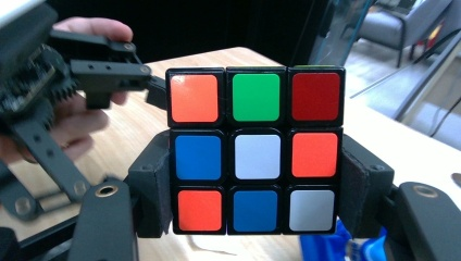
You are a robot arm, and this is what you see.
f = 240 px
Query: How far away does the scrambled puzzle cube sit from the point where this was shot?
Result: The scrambled puzzle cube lies at roughly 7.8 centimetres from the camera.
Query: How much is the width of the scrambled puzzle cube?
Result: The scrambled puzzle cube has a width of 5.6 centimetres.
